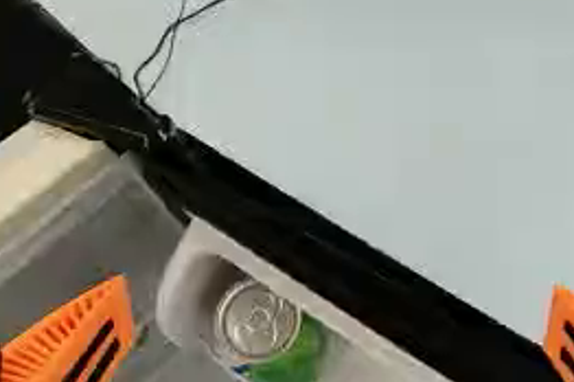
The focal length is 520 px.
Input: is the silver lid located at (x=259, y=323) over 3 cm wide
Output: Yes
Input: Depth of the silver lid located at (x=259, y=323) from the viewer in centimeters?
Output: 31.9
